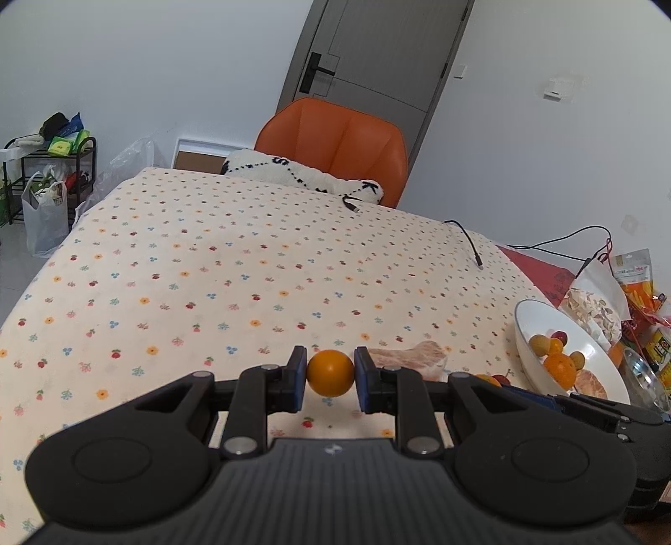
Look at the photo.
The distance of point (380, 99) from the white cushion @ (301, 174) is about 41.7 in.
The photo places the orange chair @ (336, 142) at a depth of 37.2 in.
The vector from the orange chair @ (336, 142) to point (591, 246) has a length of 36.4 in.
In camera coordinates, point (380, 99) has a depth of 61.2 in.
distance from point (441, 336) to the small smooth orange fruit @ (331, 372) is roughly 7.7 in
